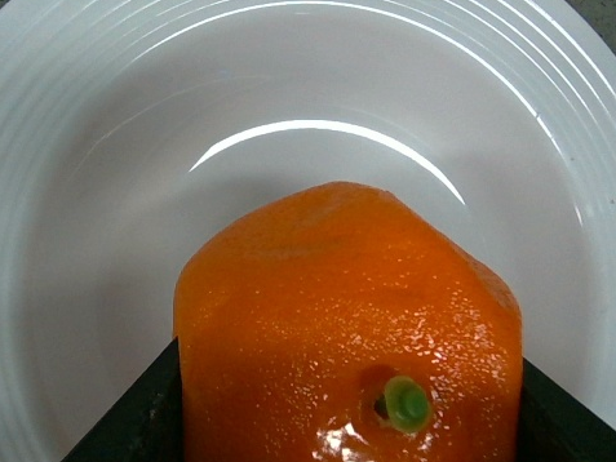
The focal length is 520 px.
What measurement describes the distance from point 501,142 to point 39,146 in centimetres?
13.0

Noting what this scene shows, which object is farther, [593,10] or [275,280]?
[593,10]

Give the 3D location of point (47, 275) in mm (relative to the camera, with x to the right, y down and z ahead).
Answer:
(-65, 11, 125)

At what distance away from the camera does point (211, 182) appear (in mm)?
155

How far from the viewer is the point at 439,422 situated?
75 mm

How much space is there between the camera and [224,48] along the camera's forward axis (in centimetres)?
14.3

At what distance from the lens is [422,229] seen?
86mm

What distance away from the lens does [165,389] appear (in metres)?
0.07

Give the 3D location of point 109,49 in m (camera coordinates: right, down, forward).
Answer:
(-0.051, -0.046, 0.131)

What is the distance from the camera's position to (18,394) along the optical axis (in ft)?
0.37

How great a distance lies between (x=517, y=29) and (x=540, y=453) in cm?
12.5

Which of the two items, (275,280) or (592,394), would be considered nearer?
(275,280)

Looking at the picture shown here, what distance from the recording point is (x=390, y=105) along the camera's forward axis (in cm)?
16.4

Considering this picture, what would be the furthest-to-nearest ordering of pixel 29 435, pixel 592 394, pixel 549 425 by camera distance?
pixel 592 394 > pixel 29 435 > pixel 549 425

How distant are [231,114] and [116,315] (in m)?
0.07

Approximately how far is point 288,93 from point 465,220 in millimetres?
69

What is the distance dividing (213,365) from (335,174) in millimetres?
97

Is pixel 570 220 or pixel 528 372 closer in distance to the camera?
pixel 528 372

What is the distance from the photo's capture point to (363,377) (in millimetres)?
75

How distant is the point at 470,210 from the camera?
167mm

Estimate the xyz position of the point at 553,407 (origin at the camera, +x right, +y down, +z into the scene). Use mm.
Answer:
(36, 26, 76)

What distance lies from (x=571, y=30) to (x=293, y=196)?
0.11 meters

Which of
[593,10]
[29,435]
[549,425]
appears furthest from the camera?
[593,10]
